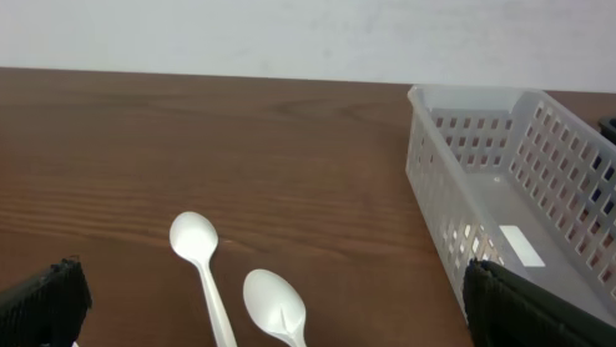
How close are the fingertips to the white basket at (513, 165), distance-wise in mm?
391
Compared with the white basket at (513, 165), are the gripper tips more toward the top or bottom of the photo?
bottom
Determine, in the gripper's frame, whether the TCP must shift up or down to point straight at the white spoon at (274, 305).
down
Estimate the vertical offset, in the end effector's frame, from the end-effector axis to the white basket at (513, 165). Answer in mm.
down by 128
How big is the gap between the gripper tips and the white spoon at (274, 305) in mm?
199
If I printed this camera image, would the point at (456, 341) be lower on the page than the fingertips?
yes
